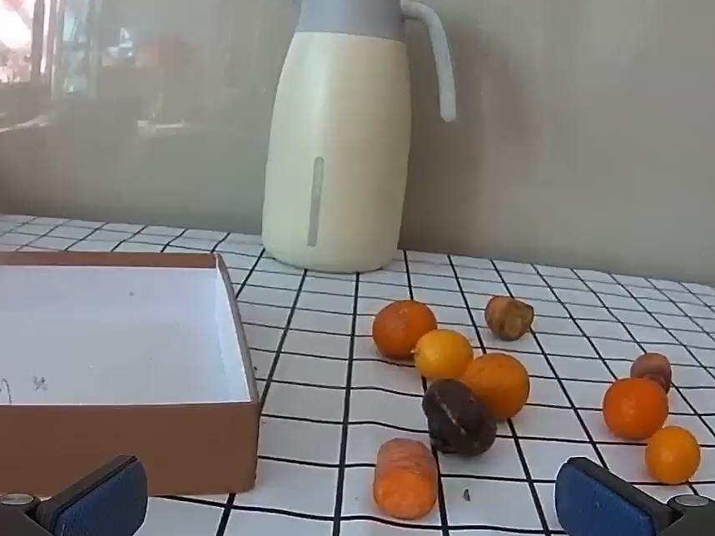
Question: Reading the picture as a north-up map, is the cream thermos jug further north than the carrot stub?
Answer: Yes

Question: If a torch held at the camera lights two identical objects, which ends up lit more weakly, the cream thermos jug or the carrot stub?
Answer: The cream thermos jug

